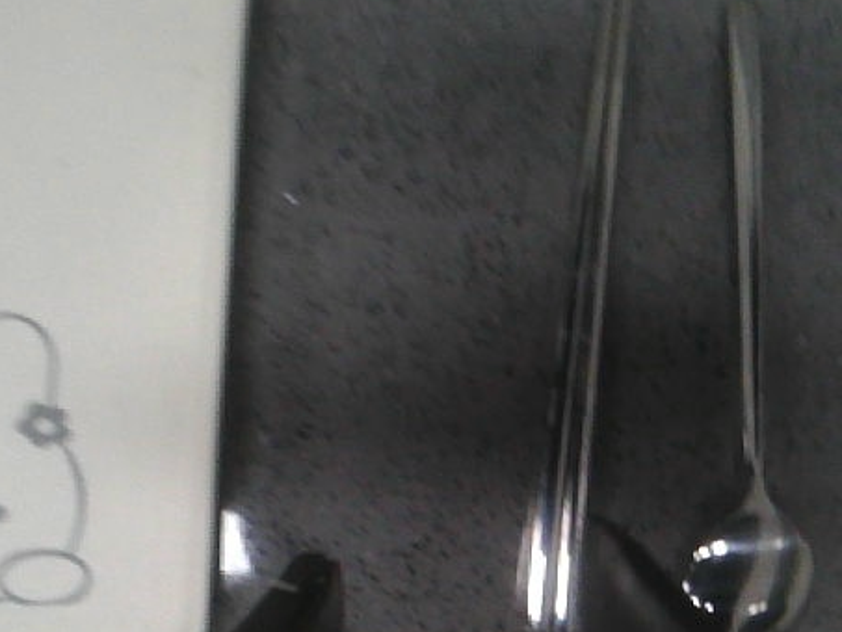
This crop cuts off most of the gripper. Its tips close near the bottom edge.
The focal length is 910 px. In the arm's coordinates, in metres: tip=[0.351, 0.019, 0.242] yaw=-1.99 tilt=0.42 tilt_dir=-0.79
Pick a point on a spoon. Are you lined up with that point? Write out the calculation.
Spoon: pixel (748, 577)
Where the gripper would land: (397, 506)
Gap right in the picture ~ 0.096 m
Gap up in the picture ~ -0.023 m
Picture right, in the arm's axes = (cos(yaw), sin(yaw)) = (cos(-1.99), sin(-1.99)) = (-0.407, -0.913)
Picture up, in the arm's axes = (-sin(yaw), cos(yaw)) = (0.913, -0.407)
Move = gap right * picture right + gap up * picture up = 0.096 * (-0.407, -0.913) + (-0.023) * (0.913, -0.407) = (-0.060, -0.078) m
Goal = tip + move = (0.351, 0.019) + (-0.060, -0.078) = (0.291, -0.059) m
Length of the move = sqrt((-0.060)**2 + (-0.078)**2) = 0.098 m
Lined up (within 0.02 m)? 0.098 >= 0.02, so no
